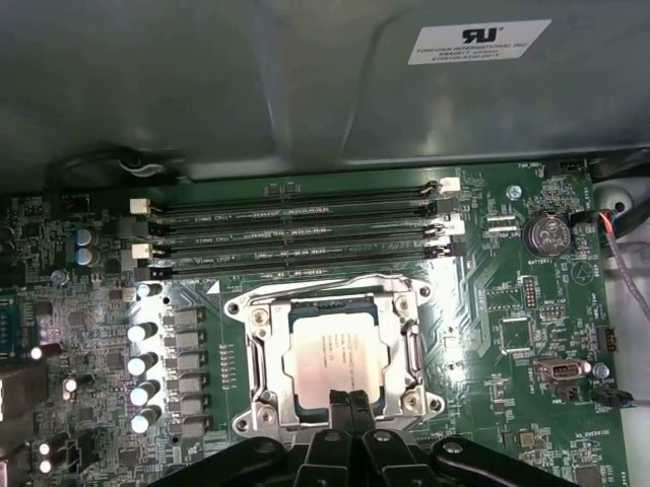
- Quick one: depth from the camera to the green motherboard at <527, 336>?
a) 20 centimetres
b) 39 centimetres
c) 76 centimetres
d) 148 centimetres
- a
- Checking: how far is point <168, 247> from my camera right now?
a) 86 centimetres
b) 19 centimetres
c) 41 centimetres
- b
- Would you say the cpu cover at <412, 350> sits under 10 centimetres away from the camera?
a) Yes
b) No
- b
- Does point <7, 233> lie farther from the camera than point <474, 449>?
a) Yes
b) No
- a
